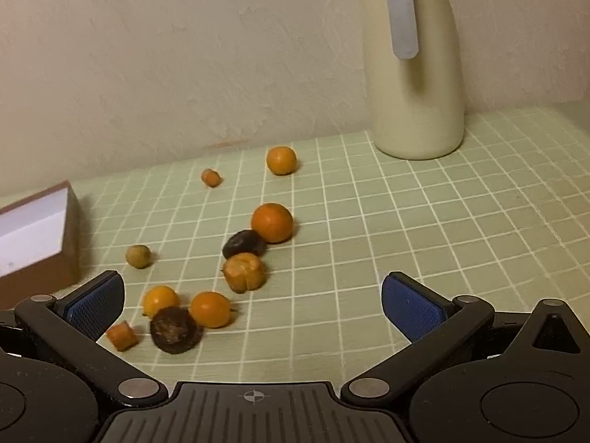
- If the cream thermos jug at (410,40) were shoved to the right across the picture, would it head toward the edge or the middle?
- the edge
- Scanning the photo from top to bottom, do you reach the small dark fruit at (247,240) before the cream thermos jug at (410,40)?
- no
- With col = 1 - int(2 * x / width), which index would the cream thermos jug at (410,40) get, column 1 or column 0?
- column 0
